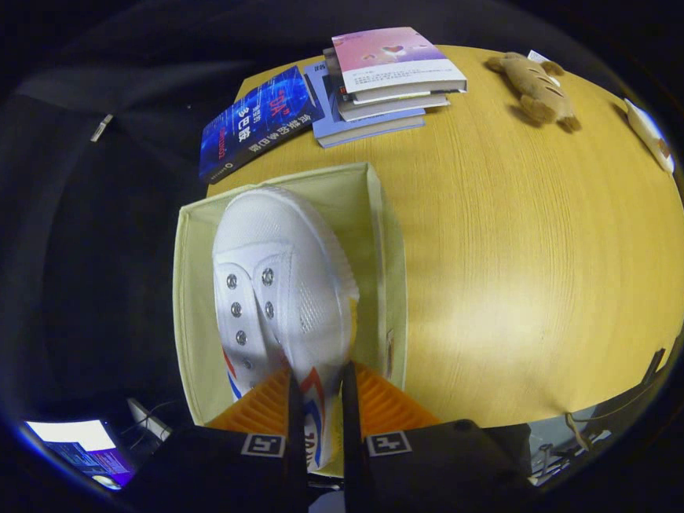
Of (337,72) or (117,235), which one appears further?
(117,235)

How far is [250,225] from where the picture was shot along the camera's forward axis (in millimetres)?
129

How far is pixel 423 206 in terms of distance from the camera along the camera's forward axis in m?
0.32

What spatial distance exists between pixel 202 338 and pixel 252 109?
1.422 ft

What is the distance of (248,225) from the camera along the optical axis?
0.13 m

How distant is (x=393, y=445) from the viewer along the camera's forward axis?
0.189 ft

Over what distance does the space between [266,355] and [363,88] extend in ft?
1.14

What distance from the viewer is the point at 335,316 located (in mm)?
120

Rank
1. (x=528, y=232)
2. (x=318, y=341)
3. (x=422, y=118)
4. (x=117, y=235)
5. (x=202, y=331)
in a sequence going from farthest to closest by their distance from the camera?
(x=117, y=235) → (x=422, y=118) → (x=528, y=232) → (x=202, y=331) → (x=318, y=341)

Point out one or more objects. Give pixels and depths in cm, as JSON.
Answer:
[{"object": "box", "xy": [193, 287], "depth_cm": 23.1}, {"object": "table", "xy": [523, 272], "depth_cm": 26.7}]

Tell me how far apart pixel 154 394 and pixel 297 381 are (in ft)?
2.96

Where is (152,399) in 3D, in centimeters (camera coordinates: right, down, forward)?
(-65.1, 56.6, 57.3)

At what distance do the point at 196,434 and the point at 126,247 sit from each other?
771 millimetres

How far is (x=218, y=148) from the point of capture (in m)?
0.41

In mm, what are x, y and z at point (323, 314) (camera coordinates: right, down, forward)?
(-8, 31, 118)

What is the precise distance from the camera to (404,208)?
33.2 cm

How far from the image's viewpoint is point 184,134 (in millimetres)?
656

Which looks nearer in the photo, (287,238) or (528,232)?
(287,238)
